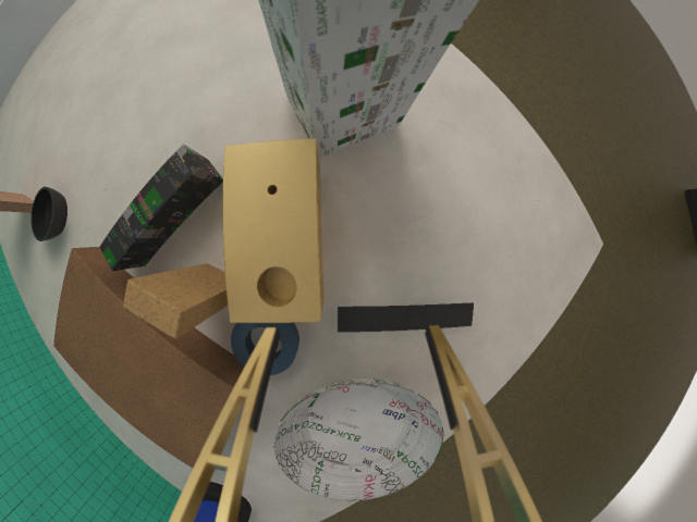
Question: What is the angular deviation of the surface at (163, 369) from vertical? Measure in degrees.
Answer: About 90 deg

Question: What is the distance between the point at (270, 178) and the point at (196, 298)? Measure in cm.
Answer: About 9 centimetres

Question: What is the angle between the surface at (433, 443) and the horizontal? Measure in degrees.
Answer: About 69 deg

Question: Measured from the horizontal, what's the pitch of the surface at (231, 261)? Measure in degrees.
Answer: About 0 deg

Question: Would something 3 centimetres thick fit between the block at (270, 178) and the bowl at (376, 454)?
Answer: Yes

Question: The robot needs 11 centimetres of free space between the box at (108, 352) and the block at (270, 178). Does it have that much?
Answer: No

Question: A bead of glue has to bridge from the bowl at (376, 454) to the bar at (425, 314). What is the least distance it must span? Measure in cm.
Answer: About 4 centimetres

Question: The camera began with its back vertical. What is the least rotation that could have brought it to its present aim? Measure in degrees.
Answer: About 84 deg

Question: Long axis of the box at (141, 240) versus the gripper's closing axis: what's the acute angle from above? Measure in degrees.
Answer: About 39 deg

